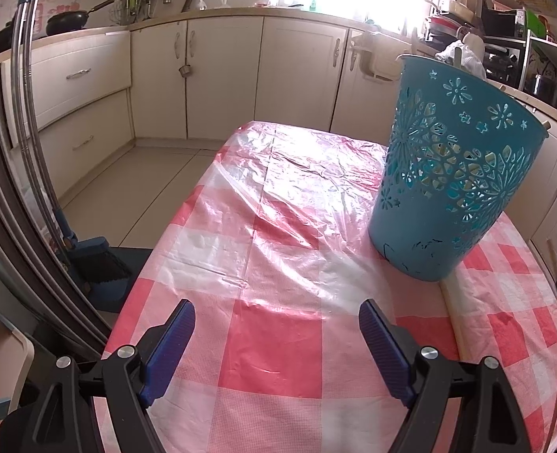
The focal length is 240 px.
[request] how far the spot at (128, 146) from the basket near (450, 178)
[reply] 153.2 centimeters.
[request] depth check: the spot at (128, 146) vs the basket near (450, 178), which is farther
[reply] The spot at (128, 146).
[request] So which is further, the spot at (271, 49) or the spot at (225, 371)?
[reply] The spot at (271, 49).
[request] Distance, the spot at (292, 100) to the spot at (327, 263)?
[reply] 104.6 centimeters.
